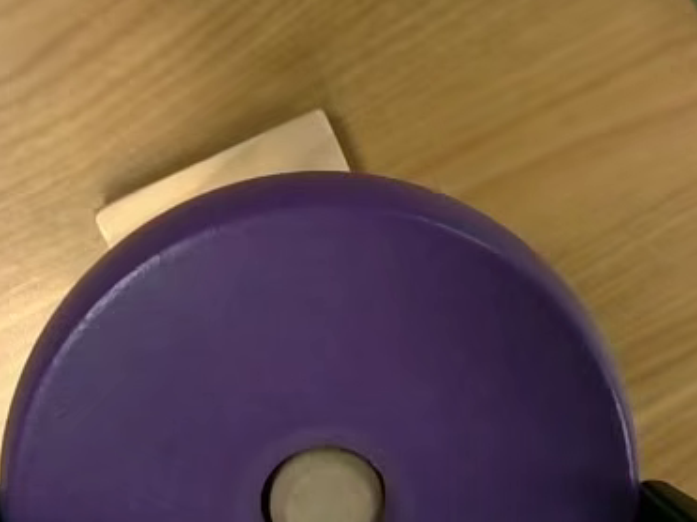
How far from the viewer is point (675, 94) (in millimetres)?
288

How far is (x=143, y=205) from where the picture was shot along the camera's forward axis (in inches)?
9.44

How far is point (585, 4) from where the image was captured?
276mm

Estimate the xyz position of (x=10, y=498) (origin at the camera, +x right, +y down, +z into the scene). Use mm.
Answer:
(-37, 26, 77)

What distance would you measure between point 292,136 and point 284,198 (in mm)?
170

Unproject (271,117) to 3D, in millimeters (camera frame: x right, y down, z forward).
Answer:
(-28, -51, 261)

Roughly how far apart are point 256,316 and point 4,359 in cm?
21.5

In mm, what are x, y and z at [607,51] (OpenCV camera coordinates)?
(97, -78, 280)

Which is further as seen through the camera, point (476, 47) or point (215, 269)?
point (476, 47)

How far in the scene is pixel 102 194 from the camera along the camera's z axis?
25.4 cm

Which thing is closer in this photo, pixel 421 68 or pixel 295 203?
pixel 295 203

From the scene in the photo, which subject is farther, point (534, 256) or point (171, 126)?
point (171, 126)

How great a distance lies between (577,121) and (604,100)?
13mm

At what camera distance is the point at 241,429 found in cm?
7.8

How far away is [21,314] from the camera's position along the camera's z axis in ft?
0.838

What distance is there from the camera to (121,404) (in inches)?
3.02

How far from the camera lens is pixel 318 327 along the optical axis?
7.8 centimetres

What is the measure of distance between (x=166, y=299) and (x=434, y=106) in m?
0.211

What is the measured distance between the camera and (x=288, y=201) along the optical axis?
77 millimetres

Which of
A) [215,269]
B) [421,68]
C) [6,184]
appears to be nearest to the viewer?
[215,269]

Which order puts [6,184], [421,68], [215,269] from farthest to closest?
1. [421,68]
2. [6,184]
3. [215,269]

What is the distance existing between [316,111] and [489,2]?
7.9 cm

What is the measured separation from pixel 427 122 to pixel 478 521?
20.6 centimetres
